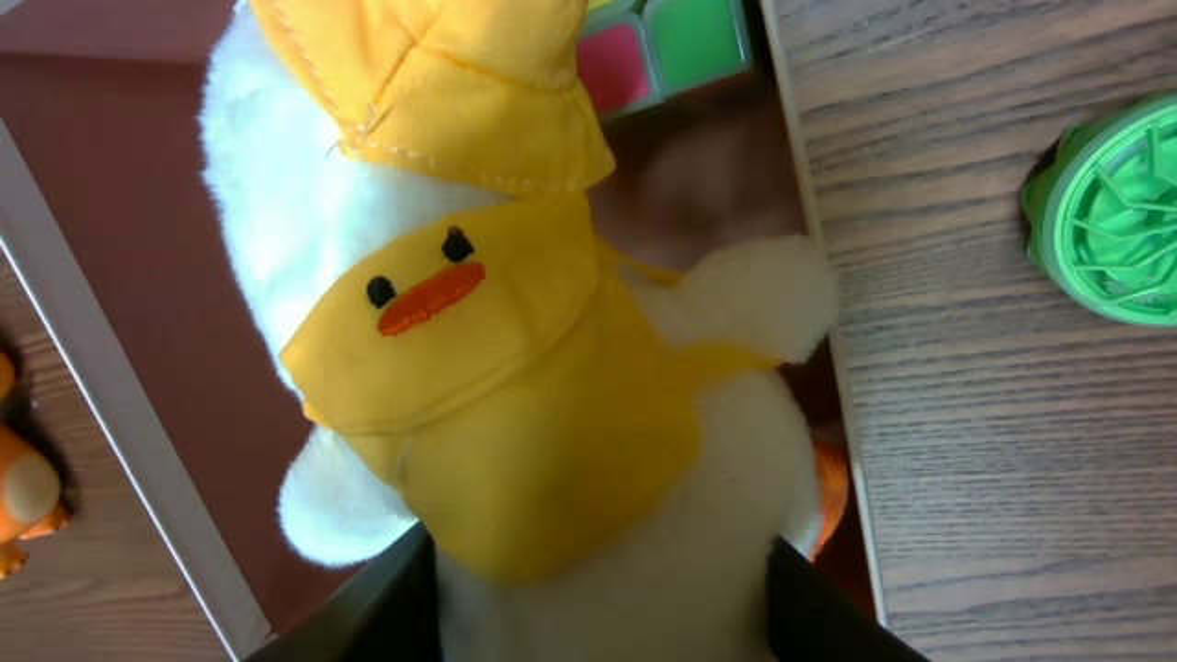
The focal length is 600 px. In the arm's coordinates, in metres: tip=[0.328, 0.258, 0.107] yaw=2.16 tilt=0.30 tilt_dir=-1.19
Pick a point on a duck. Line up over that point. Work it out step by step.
Duck: at (497, 315)
Where the gripper would land: (686, 315)
Offset right in the image ≈ -0.006 m
Offset up in the image ≈ 0.043 m
Image right, in the arm's axes = (cos(yaw), sin(yaw)) = (cos(2.16), sin(2.16)) = (-0.556, 0.831)
Image up, in the arm's axes = (-sin(yaw), cos(yaw)) = (-0.831, -0.556)
Move = offset right × image right + offset up × image up = -0.006 × (-0.556, 0.831) + 0.043 × (-0.831, -0.556) = (-0.032, -0.029) m
Goal = tip + move = (0.328, 0.258) + (-0.032, -0.029) = (0.296, 0.229) m
Distance to move = √((-0.032)² + (-0.029)²) = 0.043 m
Lined up before moving (within 0.02 m)? 0.043 ≥ 0.02, so no
